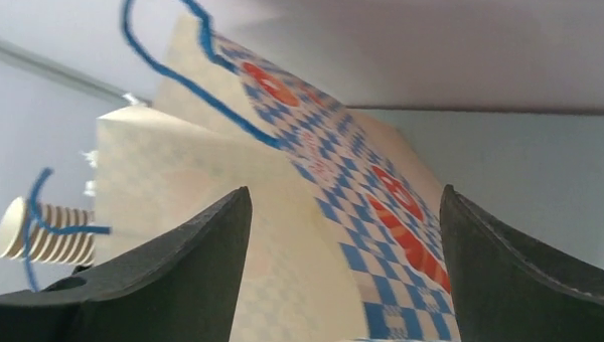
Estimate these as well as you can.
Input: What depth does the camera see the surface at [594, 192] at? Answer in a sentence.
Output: I'd say 34 cm.
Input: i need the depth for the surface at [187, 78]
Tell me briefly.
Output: Approximately 28 cm.
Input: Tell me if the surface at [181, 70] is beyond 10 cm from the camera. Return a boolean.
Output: true
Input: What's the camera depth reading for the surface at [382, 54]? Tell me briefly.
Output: 38 cm from the camera.
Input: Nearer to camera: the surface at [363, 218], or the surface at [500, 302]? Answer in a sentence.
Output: The surface at [500, 302] is nearer the lens.
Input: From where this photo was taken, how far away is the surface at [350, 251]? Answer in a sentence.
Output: The depth is 19 cm.
